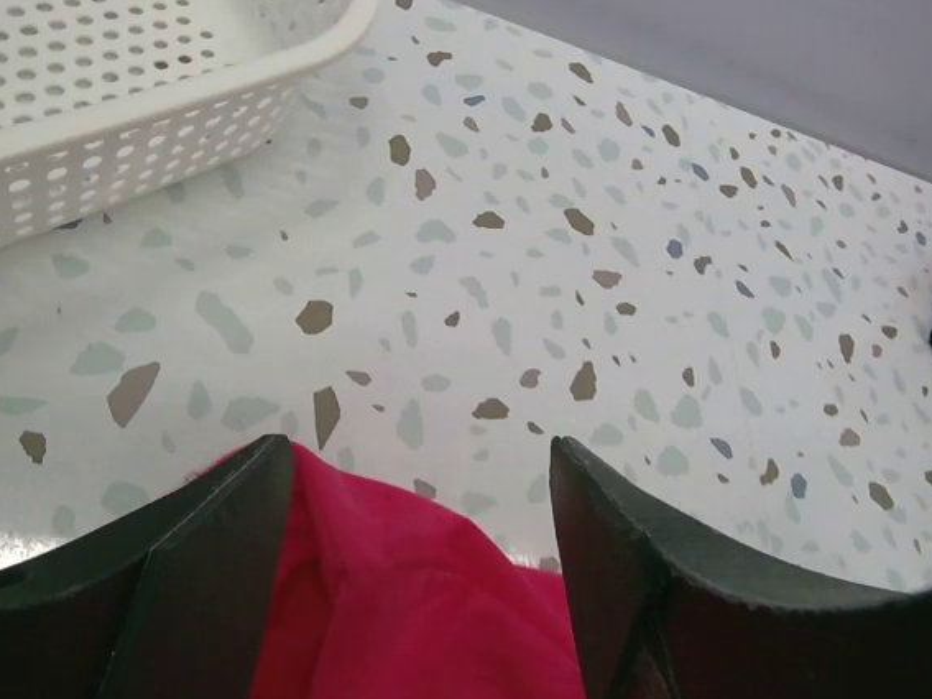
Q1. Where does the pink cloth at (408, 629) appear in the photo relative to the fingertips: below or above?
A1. The pink cloth at (408, 629) appears below the fingertips in the photo.

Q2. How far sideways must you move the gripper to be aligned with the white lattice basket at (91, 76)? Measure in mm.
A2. Looks like 149 millimetres left.

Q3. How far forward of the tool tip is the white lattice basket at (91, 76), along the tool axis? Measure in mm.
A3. The white lattice basket at (91, 76): 192 millimetres.

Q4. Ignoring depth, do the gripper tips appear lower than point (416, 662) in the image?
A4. No.

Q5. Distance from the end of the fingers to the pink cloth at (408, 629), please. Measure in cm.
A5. About 10.2 centimetres.

